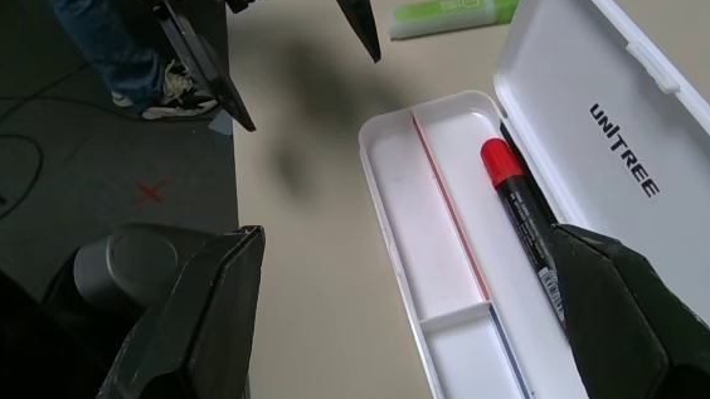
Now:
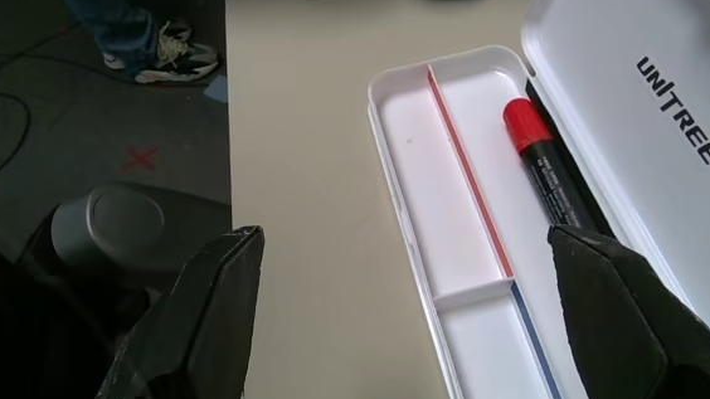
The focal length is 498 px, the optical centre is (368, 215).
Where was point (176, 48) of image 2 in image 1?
[181, 85]
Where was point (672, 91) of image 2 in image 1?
[619, 133]
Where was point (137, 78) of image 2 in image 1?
[145, 115]
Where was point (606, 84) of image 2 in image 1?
[566, 126]
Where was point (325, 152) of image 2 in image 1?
[322, 192]
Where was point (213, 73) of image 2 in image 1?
[217, 107]
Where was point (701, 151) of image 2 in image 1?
[644, 186]
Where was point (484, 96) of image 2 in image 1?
[463, 136]
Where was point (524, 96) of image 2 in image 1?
[499, 135]
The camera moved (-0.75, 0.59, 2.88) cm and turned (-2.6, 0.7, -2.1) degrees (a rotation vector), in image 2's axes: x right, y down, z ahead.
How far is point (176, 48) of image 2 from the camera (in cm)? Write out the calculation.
Match in image 1: (181, 85)
Lens distortion: small
Without the rotation = (181, 85) rotated by (2.6, -0.7, 2.1) degrees = (177, 53)
Disparity in y = 53 − 48 = 5 px, too small to triangulate
Depth ≈ 137.9 cm
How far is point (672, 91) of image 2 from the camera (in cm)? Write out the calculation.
Match in image 1: (619, 133)
Lens distortion: small
Without the rotation = (619, 133) rotated by (2.6, -0.7, 2.1) degrees = (617, 119)
Disparity in x = 617 − 672 = -55 px
Pixels from centre = 617 − 368 = 249 px
Depth = (focal length × move right − pixels from centre × move ahead) ÷ disparity = (498 × (-0.75) − 249 × 2.88) ÷ (-55) = (-373.5 − 717.12) ÷ (-55) = -1090.62 ÷ (-55) = 19.8 cm
